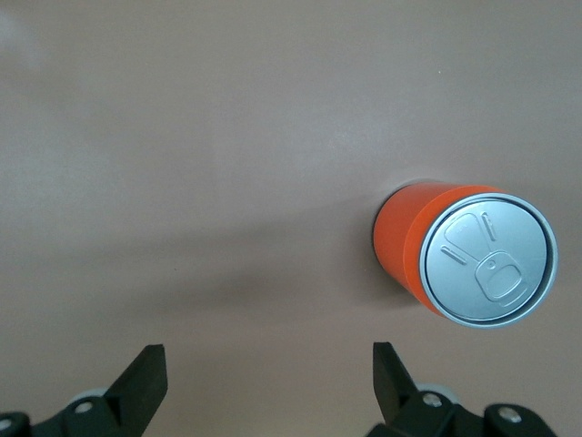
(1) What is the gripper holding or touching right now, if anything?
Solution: The gripper isn't holding or touching anything.
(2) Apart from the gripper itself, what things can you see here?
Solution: An orange can with a silver pull-tab lid, on a plain surface.
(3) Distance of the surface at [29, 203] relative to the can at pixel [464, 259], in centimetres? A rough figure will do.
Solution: Just about 70 cm.
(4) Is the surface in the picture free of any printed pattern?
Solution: Yes, it is a plain greyish-beige surface.
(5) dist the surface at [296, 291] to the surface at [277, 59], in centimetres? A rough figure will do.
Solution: Around 40 cm.
